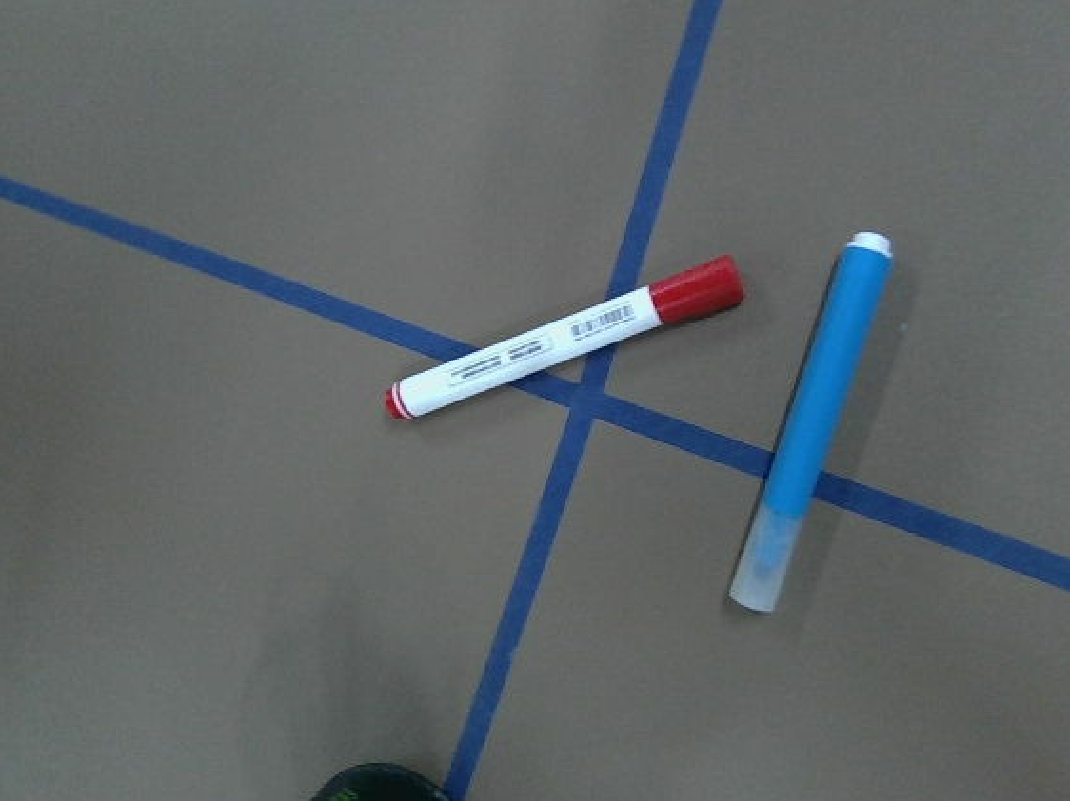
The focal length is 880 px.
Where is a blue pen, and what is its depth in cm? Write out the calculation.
Pixel: (863, 269)
Edge pixels: (749, 608), (874, 235)
Size in pixels = sqrt((874 - 749)**2 + (608 - 235)**2) = 393 px
True size ~ 13.4 cm
Distance from the camera = focal length * true size / size in pixels = 880 * 13.4 / 393 = 30.0 cm
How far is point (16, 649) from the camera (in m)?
0.42
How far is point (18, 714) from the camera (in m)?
0.42
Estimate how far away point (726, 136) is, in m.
0.32
